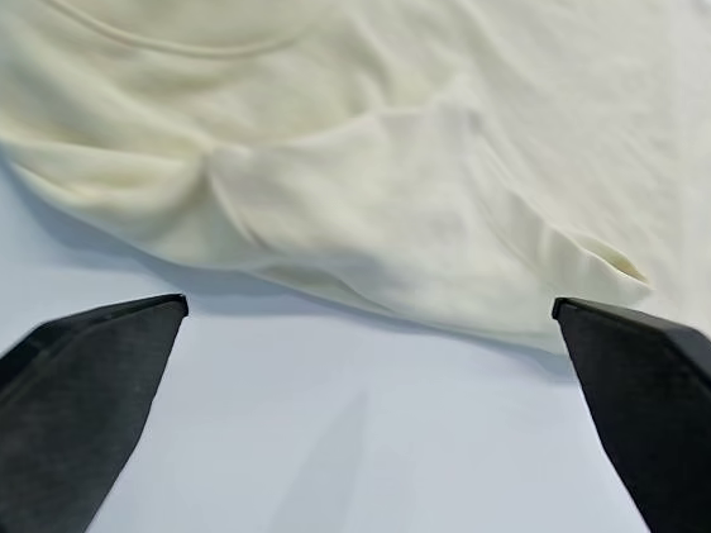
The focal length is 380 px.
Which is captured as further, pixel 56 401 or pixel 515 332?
pixel 515 332

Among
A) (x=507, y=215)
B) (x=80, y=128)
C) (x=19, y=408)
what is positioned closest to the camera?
(x=19, y=408)

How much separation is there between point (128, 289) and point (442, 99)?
0.13m

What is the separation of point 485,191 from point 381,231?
64 mm

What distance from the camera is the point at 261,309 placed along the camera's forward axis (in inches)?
4.77

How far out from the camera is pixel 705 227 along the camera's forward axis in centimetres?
28.1

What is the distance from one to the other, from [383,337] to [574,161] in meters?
0.15

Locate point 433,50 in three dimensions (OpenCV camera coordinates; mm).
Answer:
(31, -87, 157)

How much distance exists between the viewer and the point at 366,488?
13.5cm

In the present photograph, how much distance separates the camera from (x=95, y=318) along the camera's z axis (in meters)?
0.07

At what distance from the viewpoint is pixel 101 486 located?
6.9 cm

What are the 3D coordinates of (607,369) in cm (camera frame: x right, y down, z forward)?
(5.0, 2.0, 7.3)

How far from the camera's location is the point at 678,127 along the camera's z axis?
26.8 centimetres

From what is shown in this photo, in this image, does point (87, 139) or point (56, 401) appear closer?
point (56, 401)

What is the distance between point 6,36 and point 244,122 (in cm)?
5.6

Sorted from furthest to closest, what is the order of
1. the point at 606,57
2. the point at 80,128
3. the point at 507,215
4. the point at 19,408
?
1. the point at 606,57
2. the point at 507,215
3. the point at 80,128
4. the point at 19,408

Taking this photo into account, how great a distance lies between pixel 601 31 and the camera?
0.23 m

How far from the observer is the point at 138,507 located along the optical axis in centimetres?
9.9

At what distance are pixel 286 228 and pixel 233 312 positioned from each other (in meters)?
0.03

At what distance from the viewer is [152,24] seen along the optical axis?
4.26 inches

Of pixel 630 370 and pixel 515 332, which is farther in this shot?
pixel 515 332

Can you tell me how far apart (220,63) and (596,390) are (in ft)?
0.42

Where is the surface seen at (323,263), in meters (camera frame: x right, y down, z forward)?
(-0.010, -0.001, 0.119)
